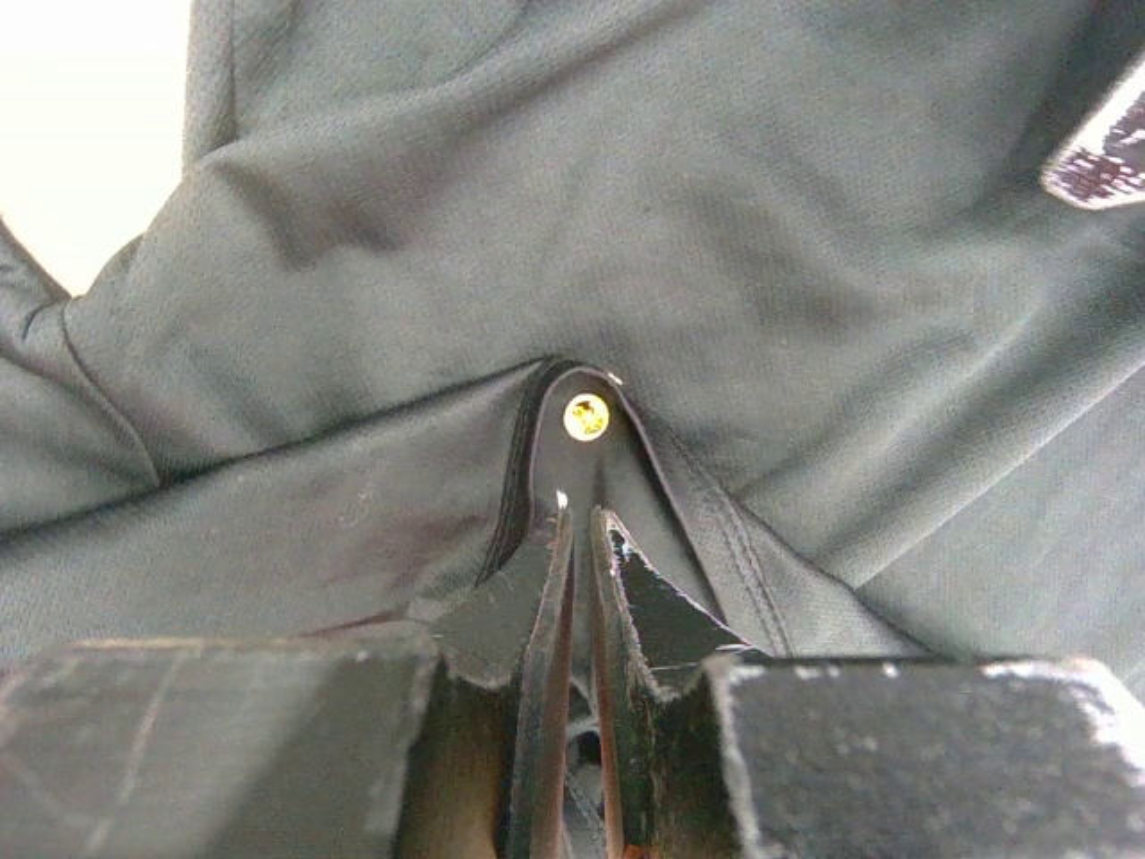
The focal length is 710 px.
- A hand reaching in from which edge of the photo is more likely to knock the garment near (805, 235), right or left?
= right
- Suppose a half-photo thumbnail must exclude the part of the garment near (805, 235). Which half, left or right, should it show?
= left
